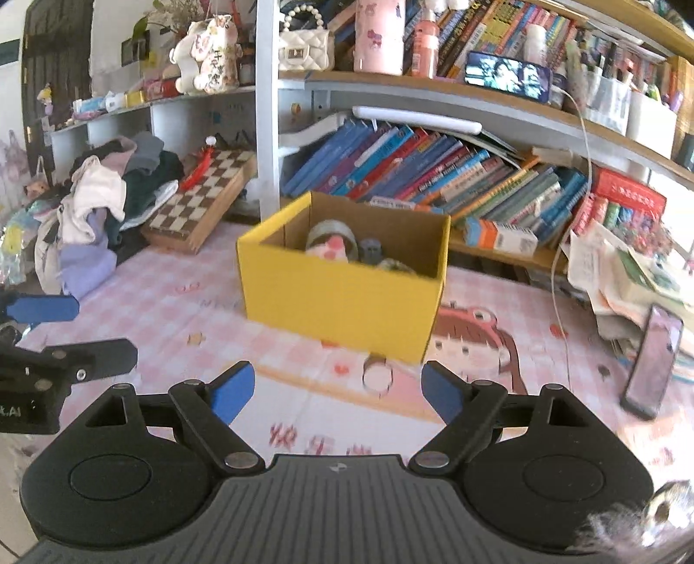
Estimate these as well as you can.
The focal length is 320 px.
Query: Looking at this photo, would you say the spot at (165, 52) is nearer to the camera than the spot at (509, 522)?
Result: nope
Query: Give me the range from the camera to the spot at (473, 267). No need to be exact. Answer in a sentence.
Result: The camera is separated from the spot at (473, 267) by 62 cm.
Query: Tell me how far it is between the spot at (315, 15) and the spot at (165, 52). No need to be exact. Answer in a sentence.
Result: The vector from the spot at (315, 15) to the spot at (165, 52) has a length of 72 cm.
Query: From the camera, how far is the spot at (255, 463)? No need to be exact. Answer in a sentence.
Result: The spot at (255, 463) sits 6 cm from the camera.
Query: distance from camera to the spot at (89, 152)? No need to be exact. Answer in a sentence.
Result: The camera sees the spot at (89, 152) at a depth of 57 cm.
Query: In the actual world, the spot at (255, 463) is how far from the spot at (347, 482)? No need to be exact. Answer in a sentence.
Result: The Euclidean distance from the spot at (255, 463) to the spot at (347, 482) measures 2 cm.
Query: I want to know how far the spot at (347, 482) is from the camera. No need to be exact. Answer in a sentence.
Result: The distance between the lens and the spot at (347, 482) is 5 cm.
